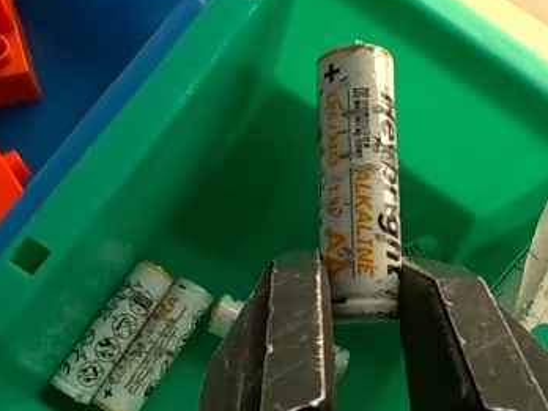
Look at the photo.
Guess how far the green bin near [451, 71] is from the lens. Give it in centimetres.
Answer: 17.3 centimetres.
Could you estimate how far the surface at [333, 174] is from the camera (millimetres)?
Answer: 114 millimetres.
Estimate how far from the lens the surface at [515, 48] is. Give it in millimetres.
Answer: 167 millimetres.
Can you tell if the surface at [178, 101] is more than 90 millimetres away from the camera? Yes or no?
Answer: Yes.
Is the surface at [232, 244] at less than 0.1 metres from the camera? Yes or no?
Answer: No.
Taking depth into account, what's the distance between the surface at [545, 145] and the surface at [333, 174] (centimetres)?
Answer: 9.1 centimetres.
